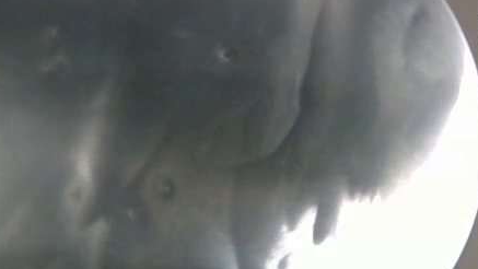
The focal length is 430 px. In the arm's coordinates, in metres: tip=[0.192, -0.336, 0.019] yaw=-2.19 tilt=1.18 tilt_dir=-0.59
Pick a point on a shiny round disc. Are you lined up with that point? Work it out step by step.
Shiny round disc: at (200, 131)
Spot straight below the gripper: (205, 225)
Gap right in the picture ≈ 0.007 m
Gap up in the picture ≈ -0.003 m
Picture right, in the arm's axes = (cos(yaw), sin(yaw)) = (cos(-2.19), sin(-2.19)) = (-0.580, -0.814)
Picture up, in the arm's axes = (-sin(yaw), cos(yaw)) = (0.814, -0.580)
Move = gap right · picture right + gap up · picture up = 0.007 · (-0.580, -0.814) + (-0.003) · (0.814, -0.580) = (-0.007, -0.004) m
Goal = tip + move = (0.192, -0.336) + (-0.007, -0.004) = (0.185, -0.340) m
Distance to move = √((-0.007)² + (-0.004)²) = 0.008 m
Lined up (within 0.02 m)? 0.008 < 0.02, so yes
